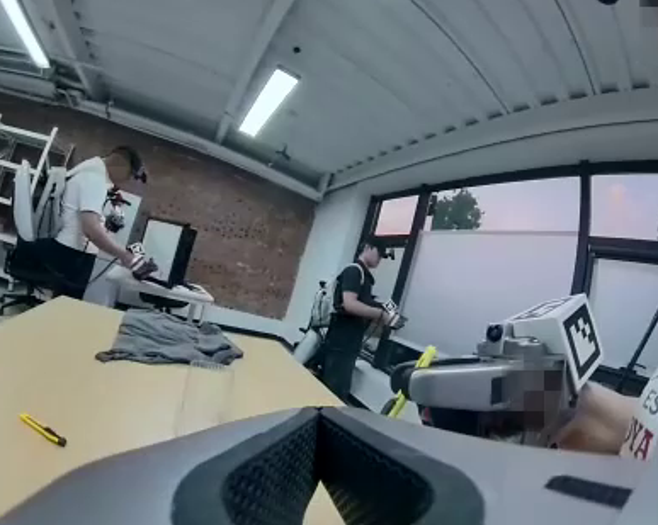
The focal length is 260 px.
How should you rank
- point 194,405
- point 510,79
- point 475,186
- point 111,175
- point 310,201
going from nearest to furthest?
point 194,405, point 111,175, point 510,79, point 475,186, point 310,201

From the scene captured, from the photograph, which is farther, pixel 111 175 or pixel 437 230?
pixel 437 230

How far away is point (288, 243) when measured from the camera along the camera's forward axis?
444.7 cm

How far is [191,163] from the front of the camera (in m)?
3.522

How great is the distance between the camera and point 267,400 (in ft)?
2.070

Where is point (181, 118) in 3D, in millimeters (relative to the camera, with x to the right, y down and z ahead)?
(-2171, -2207, 3278)

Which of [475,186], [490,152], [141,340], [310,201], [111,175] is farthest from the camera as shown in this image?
[310,201]

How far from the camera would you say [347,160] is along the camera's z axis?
11.972 feet

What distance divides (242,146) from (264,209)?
1.064 m

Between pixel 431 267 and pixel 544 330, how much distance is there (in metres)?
2.712

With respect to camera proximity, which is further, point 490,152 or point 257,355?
point 490,152

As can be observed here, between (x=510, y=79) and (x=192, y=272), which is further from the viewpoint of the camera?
(x=192, y=272)

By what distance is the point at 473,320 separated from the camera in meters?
2.147

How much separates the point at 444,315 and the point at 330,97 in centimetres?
247.5

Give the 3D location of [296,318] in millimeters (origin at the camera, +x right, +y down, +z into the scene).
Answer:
(-533, 928, 4141)

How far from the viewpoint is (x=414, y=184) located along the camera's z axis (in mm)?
3165

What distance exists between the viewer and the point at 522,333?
0.662ft

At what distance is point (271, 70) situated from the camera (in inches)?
85.38

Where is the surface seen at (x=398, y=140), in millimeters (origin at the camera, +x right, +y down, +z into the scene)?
(812, -1433, 2837)

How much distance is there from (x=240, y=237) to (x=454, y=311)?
324.3cm

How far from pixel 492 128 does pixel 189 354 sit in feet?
9.022

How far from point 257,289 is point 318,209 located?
179.2cm

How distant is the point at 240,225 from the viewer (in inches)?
156.83
